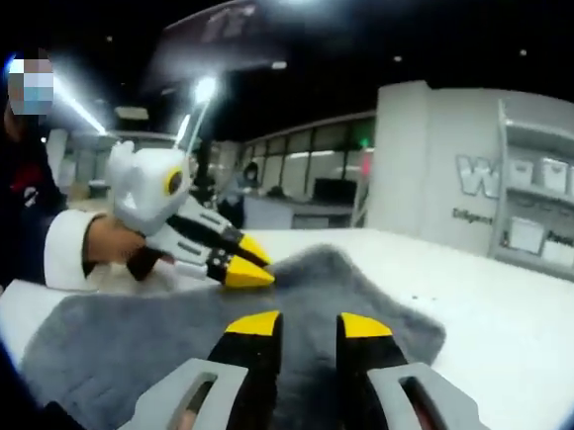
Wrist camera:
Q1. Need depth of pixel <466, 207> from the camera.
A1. About 1.73 m.

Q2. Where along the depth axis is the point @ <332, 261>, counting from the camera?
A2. About 0.22 m.

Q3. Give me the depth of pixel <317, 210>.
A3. About 2.34 m.

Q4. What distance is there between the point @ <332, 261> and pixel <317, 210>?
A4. About 2.14 m.

